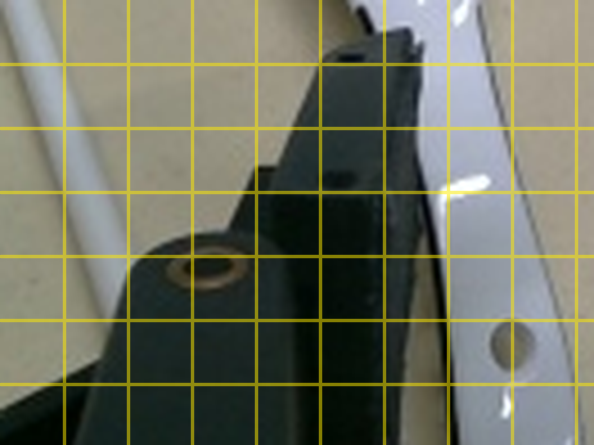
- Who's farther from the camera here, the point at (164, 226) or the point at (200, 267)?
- Of the point at (164, 226) and the point at (200, 267), the one farther from the camera is the point at (164, 226).
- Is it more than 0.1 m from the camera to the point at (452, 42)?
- Yes
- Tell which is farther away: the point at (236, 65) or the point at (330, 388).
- Of the two, the point at (236, 65) and the point at (330, 388), the farther is the point at (236, 65).
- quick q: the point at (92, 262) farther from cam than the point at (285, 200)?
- Yes
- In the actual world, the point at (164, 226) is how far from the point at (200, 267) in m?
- Measured in 3D, the distance from the point at (164, 226) to the point at (200, 267) is 0.056 m.
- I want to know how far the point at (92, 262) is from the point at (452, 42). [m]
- Straight-line distance, the point at (92, 262) to the point at (452, 42): 0.061 m.
